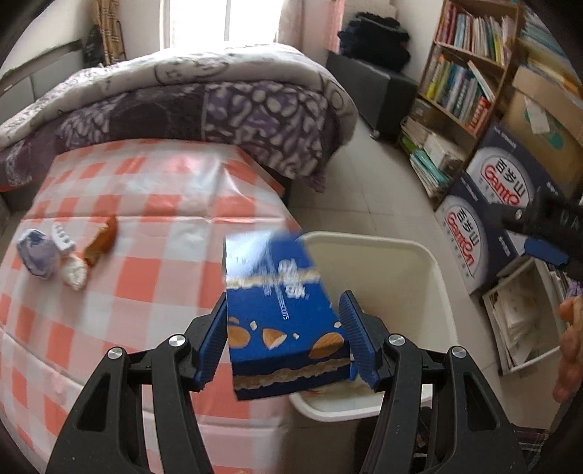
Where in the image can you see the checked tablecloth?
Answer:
(146, 182)
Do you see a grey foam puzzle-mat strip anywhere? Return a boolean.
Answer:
False
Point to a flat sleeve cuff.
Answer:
No flat sleeve cuff in view
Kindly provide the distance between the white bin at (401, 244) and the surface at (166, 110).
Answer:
528 mm
